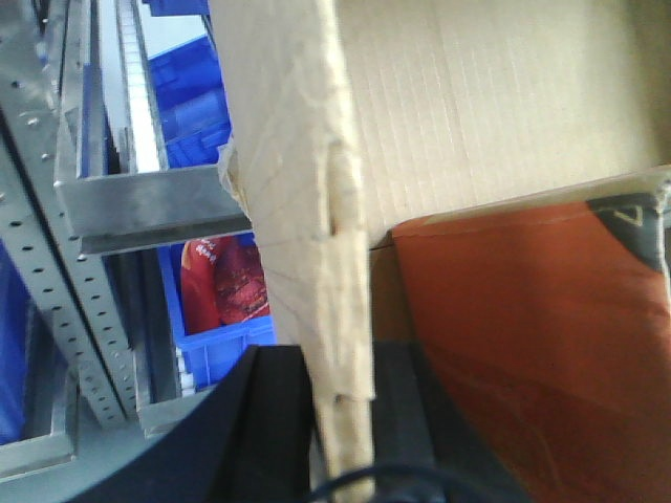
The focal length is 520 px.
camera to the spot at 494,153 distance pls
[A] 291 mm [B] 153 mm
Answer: [A] 291 mm
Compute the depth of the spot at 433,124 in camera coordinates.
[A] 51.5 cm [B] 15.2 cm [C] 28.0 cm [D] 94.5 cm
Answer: [C] 28.0 cm
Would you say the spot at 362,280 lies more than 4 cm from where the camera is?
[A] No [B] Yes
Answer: [B] Yes
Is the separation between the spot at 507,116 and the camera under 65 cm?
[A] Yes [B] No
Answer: [A] Yes
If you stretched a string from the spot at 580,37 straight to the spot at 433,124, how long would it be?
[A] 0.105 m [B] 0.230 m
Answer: [A] 0.105 m
